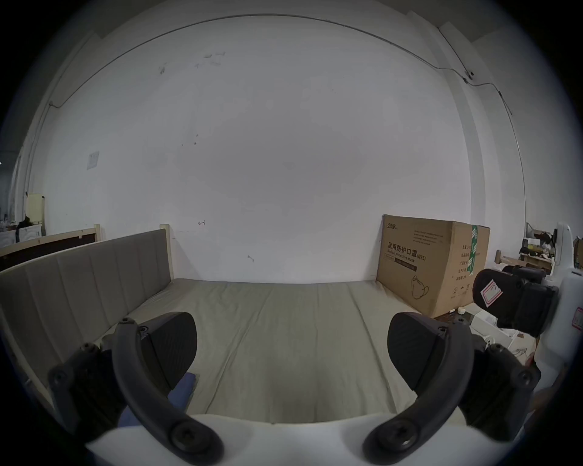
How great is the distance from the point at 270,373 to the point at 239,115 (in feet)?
4.532

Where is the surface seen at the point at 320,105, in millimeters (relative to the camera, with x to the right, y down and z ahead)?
(205, -921, 1005)

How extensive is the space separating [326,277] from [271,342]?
2.304 ft

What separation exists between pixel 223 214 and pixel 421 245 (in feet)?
3.933

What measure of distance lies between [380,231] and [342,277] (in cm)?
44.7

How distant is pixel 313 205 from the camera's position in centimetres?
110.1

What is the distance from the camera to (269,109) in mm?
981

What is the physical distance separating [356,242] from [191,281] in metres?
1.179

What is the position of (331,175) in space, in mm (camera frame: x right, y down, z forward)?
(265, -390, 1086)

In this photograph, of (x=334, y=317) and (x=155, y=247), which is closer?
(x=334, y=317)

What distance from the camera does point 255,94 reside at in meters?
0.951

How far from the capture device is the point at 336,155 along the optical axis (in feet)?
3.510

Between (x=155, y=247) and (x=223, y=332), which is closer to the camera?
(x=223, y=332)

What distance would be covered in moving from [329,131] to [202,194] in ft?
3.134

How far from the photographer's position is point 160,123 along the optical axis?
88.7 centimetres

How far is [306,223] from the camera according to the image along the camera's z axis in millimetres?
1112

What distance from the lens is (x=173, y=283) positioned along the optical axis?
0.947 m

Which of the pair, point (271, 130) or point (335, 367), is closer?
point (335, 367)

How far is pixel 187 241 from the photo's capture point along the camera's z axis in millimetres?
1041

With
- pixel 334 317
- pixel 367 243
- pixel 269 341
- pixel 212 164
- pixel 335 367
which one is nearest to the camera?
pixel 335 367

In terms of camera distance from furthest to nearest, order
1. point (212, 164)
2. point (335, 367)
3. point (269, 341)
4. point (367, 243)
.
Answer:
1. point (367, 243)
2. point (212, 164)
3. point (269, 341)
4. point (335, 367)

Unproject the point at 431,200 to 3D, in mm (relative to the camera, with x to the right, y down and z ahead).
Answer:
(1253, -303, 1196)

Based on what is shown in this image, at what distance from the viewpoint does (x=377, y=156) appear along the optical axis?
1.096 m
